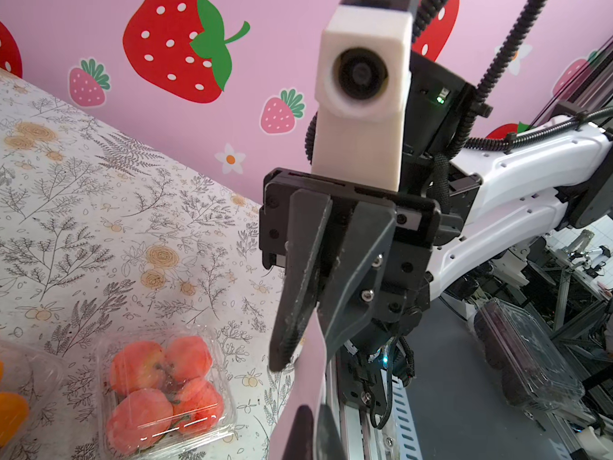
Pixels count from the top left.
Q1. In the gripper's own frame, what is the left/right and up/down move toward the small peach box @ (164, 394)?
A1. Go 12.0 centimeters to the left and 11.9 centimeters down.

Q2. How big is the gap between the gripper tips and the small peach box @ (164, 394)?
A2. 19.6 centimeters in a straight line.

